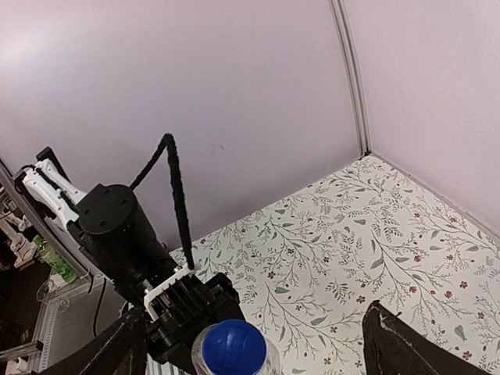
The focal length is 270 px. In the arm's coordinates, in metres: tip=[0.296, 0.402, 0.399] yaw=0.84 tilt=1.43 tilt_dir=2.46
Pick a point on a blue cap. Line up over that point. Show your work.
Blue cap: at (233, 344)
Where the gripper would land: (272, 343)
Error right in the image ~ -0.016 m
Error up in the image ~ -0.001 m
Image right, in the arm's axes = (cos(yaw), sin(yaw)) = (cos(0.84), sin(0.84)) = (0.667, 0.745)
Image up, in the arm's axes = (-sin(yaw), cos(yaw)) = (-0.745, 0.667)
Move = error right * image right + error up * image up = -0.016 * (0.667, 0.745) + (-0.001) * (-0.745, 0.667) = (-0.010, -0.013) m
Goal = tip + move = (0.296, 0.402) + (-0.010, -0.013) = (0.286, 0.389) m
Distance to move = sqrt((-0.010)**2 + (-0.013)**2) = 0.016 m
Lined up before moving (within 0.02 m)? 0.016 < 0.02, so yes
